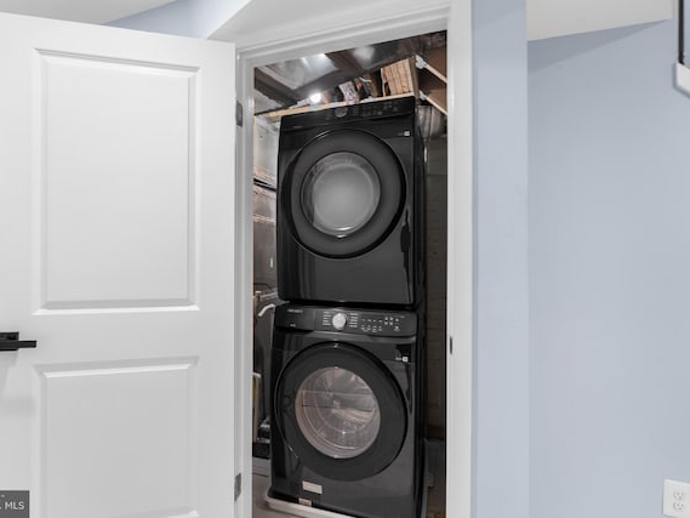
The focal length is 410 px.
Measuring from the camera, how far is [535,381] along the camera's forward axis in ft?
5.64

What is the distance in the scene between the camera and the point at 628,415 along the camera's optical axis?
159 cm

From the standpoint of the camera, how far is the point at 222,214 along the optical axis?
158 centimetres

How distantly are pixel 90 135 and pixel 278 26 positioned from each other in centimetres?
80

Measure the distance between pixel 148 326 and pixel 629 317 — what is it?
5.92 feet

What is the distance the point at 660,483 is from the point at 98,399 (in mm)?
2067

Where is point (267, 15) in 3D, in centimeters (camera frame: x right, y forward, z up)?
(-28, 147, 87)

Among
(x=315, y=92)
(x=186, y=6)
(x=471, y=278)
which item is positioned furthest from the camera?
(x=315, y=92)

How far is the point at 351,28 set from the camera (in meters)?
1.45

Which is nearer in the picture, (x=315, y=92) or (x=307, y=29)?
(x=307, y=29)

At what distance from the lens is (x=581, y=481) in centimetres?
165

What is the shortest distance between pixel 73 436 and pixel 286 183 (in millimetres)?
1381

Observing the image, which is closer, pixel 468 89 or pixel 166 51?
pixel 468 89

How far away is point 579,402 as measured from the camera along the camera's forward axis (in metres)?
1.66

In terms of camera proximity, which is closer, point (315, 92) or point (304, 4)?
point (304, 4)

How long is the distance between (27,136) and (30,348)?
74cm

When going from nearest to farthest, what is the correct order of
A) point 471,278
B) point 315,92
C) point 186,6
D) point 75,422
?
1. point 471,278
2. point 75,422
3. point 186,6
4. point 315,92

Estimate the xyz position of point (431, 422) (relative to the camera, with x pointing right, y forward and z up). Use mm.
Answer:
(563, 2726, -1073)

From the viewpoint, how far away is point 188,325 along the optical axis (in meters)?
1.55

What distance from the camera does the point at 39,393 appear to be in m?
1.41

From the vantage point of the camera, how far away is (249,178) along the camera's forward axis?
5.86ft

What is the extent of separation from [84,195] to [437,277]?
6.56 feet

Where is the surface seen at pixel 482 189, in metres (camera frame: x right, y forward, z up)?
(0.39, 1.20, 0.20)
